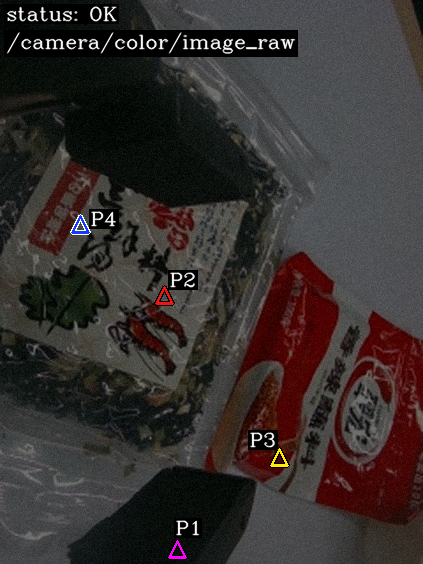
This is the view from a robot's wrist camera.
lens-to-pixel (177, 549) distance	7.6 centimetres
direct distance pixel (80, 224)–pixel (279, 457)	18.3 centimetres
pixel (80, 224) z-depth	16.5 centimetres
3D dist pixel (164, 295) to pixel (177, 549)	12.5 centimetres
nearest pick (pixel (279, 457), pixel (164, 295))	pixel (164, 295)
